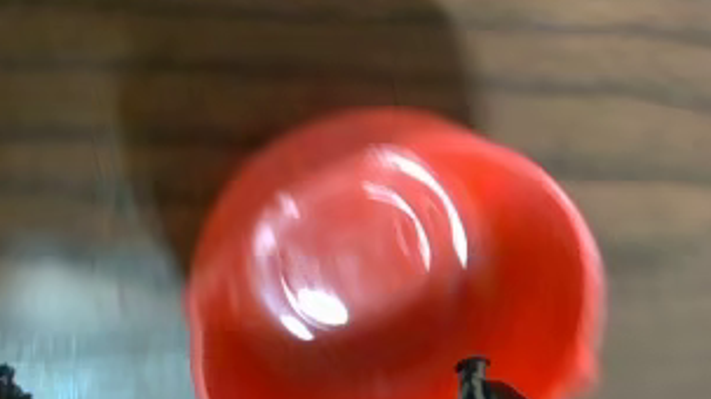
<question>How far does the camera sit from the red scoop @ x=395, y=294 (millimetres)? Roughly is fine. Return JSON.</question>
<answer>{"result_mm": 143}</answer>
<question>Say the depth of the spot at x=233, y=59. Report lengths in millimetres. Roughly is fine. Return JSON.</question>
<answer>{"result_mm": 133}</answer>
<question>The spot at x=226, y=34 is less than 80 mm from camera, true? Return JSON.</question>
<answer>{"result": false}</answer>
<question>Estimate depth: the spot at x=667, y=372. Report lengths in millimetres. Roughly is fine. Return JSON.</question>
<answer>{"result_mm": 181}</answer>
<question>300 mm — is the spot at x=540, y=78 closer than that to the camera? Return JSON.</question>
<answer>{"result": true}</answer>
